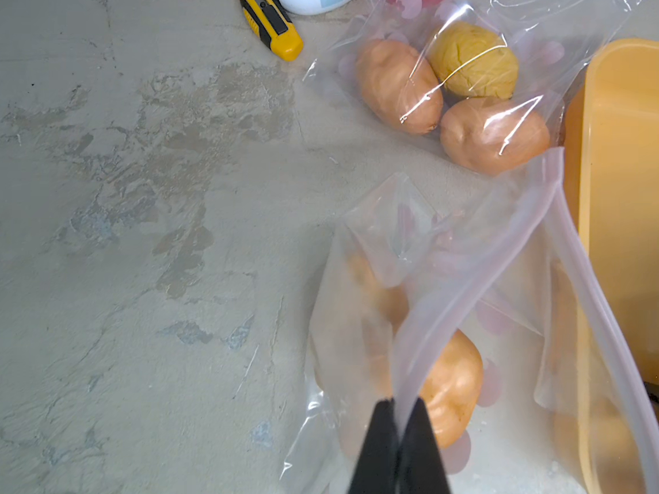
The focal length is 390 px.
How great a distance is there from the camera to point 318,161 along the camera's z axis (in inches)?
14.13

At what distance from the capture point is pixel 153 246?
0.358 metres

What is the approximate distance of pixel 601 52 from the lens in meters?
0.279

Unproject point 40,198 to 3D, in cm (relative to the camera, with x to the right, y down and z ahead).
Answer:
(-24.0, -4.2, 37.5)

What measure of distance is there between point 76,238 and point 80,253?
0.014 meters

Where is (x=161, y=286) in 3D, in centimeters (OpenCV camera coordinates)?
(-13.2, 2.8, 35.0)

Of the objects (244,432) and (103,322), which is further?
(103,322)

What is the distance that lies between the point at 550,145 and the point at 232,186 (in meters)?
0.279

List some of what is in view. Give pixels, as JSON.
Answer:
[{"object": "tan-orange potato", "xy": [448, 389]}, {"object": "clear zipper bag", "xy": [468, 250]}]

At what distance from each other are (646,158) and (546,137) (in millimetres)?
141

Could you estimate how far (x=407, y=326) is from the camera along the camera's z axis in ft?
0.312

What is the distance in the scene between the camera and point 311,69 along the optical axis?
1.243 feet

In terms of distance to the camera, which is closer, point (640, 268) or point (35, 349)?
point (640, 268)

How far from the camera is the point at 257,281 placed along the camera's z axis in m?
0.344

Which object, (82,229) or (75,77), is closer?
(82,229)

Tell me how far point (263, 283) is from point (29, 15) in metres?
0.348

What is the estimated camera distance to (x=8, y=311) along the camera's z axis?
35.8 centimetres

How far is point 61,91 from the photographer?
0.396m
